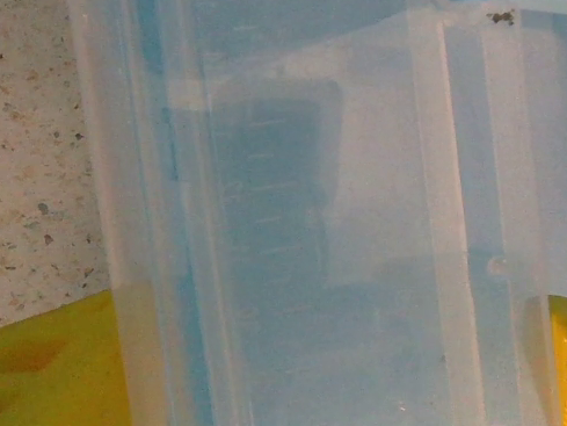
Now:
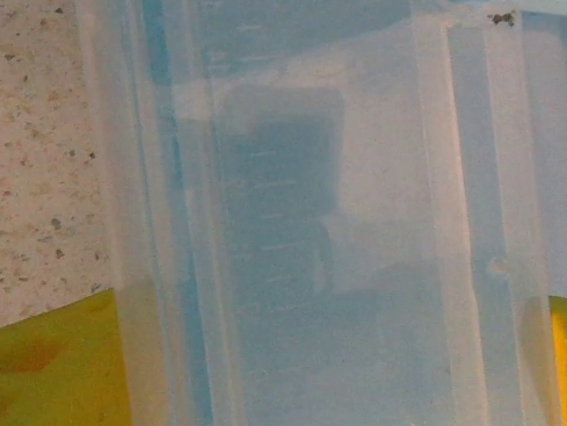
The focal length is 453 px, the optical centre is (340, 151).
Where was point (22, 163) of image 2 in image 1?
[3, 146]
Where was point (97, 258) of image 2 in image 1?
[89, 241]
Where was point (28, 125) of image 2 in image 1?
[7, 107]
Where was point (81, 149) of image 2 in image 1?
[66, 130]
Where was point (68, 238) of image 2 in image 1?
[57, 223]
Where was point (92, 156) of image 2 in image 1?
[78, 137]
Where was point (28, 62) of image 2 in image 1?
[2, 39]
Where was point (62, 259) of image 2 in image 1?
[51, 245]
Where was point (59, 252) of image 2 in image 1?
[48, 238]
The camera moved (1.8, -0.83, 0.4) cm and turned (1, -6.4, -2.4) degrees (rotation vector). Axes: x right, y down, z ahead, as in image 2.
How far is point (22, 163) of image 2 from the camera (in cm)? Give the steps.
Match in image 1: (3, 146)
Lens distortion: small
Corrected for the turn = (3, 146) rotated by (-1, 6.4, 2.4) degrees = (76, 142)
Disparity in x = 76 - 22 = 54 px
Pixels from centre = 76 - 340 = -264 px
Depth = (focal length × move right - pixels from centre × move ahead) / disparity = (453 × 1.8 - (-264) × 0.4) / 54 = (815.4 - (-105.6)) / 54 = 921 / 54 = 17.1 cm
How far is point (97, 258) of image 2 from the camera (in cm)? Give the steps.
Match in image 1: (89, 241)
Lens distortion: small
Corrected for the turn = (89, 241) rotated by (-1, 6.4, 2.4) degrees = (147, 235)
Disparity in x = 147 - 97 = 50 px
Pixels from centre = 147 - 340 = -193 px
Depth = (focal length × move right - pixels from centre × move ahead) / disparity = (453 × 1.8 - (-193) × 0.4) / 50 = (815.4 - (-77.2)) / 50 = 892.6 / 50 = 17.9 cm
